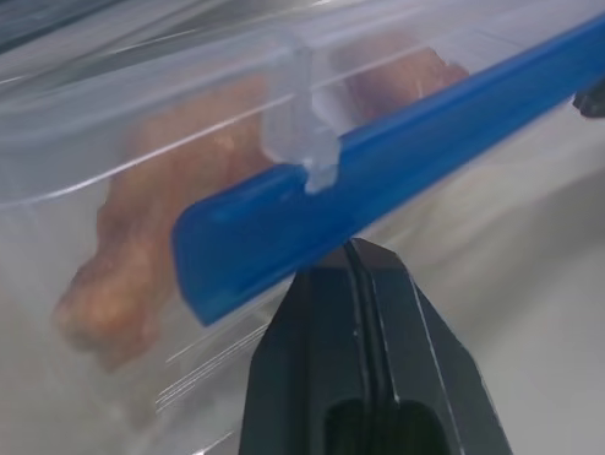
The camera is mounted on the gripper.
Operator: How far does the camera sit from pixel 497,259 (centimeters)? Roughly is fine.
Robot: It's 16 cm away.
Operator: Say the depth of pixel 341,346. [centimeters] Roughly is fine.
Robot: Estimated at 6 cm.
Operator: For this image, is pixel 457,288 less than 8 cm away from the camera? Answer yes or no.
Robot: No
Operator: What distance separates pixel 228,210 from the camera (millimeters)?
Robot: 72 mm from the camera.
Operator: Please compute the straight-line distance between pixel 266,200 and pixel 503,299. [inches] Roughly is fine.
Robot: I'd say 4 in.
